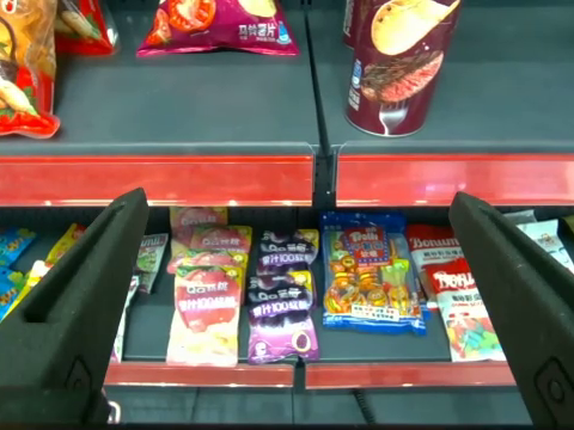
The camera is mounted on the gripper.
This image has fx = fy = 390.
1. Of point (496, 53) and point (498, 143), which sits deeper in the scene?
point (496, 53)
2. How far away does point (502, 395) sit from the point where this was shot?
95.2 cm
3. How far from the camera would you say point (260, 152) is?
29.1 cm
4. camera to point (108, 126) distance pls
31.5 cm
